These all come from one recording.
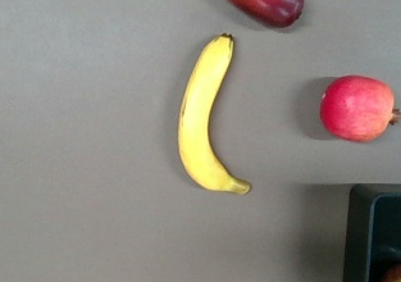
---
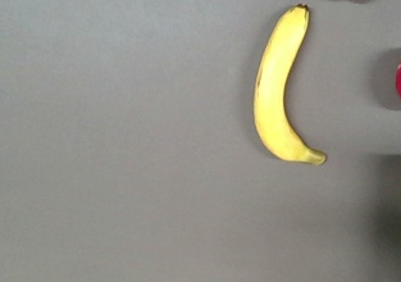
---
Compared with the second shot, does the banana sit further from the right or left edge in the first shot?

right

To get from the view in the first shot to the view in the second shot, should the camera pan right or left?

left

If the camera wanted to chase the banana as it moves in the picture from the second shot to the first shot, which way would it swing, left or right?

left

